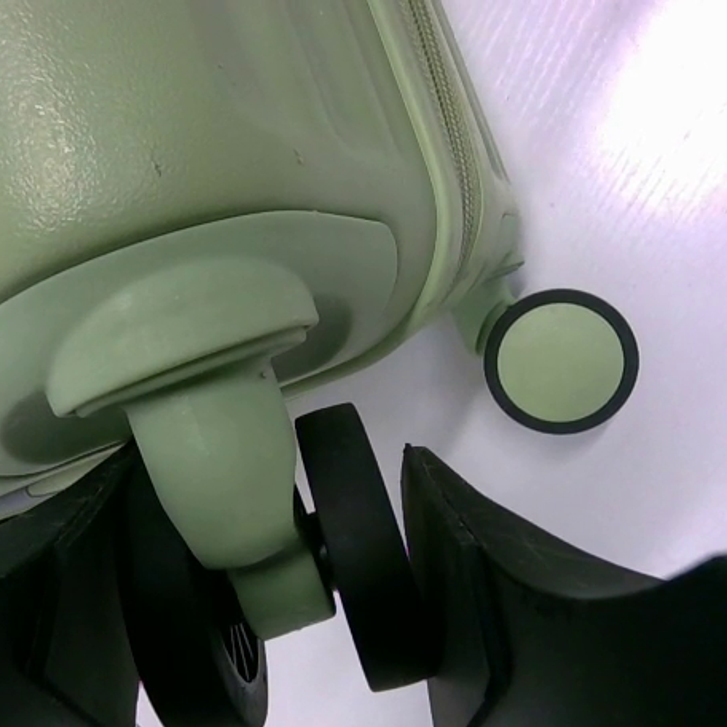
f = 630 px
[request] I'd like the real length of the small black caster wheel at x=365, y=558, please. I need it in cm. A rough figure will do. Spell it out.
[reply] five centimetres
